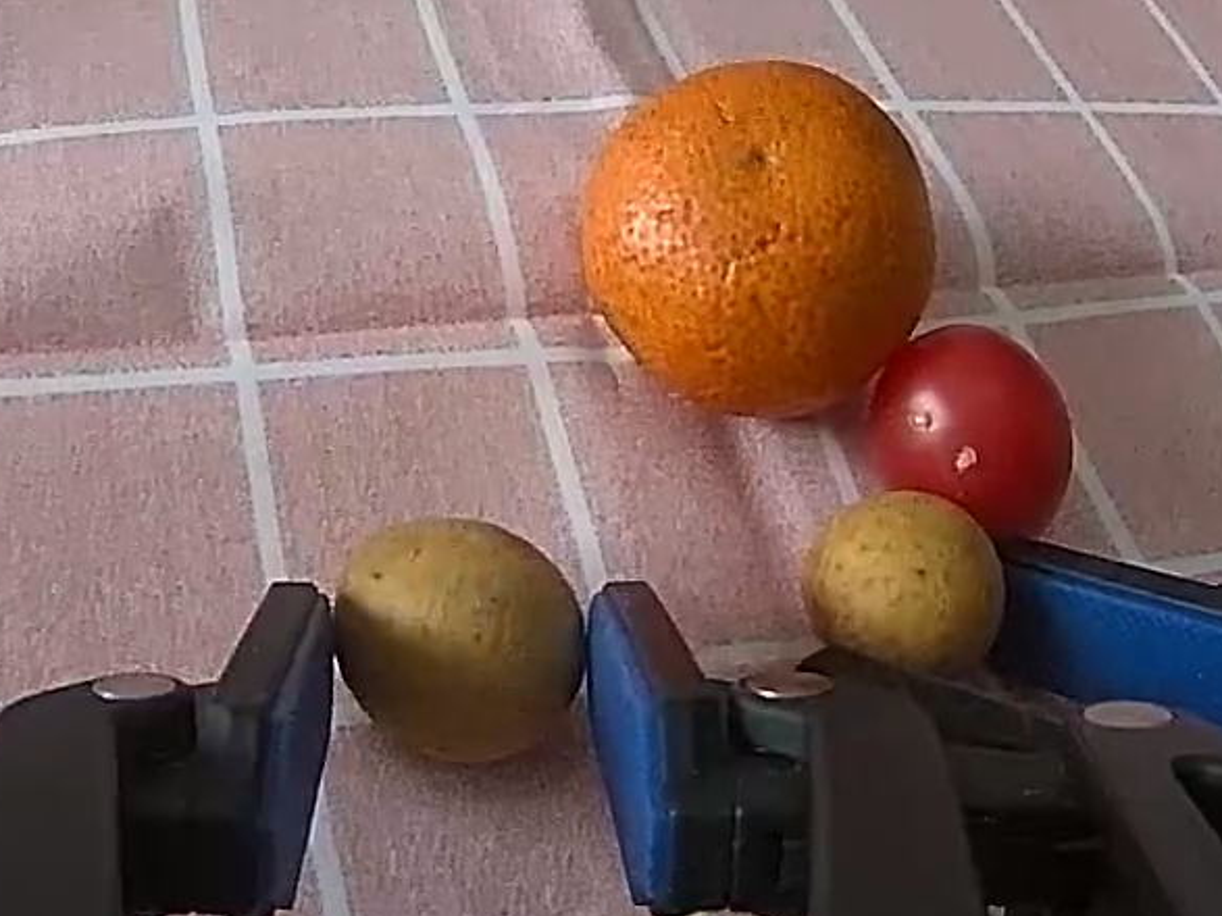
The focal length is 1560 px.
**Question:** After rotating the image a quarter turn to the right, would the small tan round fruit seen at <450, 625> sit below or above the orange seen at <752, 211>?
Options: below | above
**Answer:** above

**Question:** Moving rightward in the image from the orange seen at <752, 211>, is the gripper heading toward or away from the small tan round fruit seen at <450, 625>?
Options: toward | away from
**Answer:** away from

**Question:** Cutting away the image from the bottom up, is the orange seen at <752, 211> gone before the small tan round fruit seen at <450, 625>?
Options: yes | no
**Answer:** no

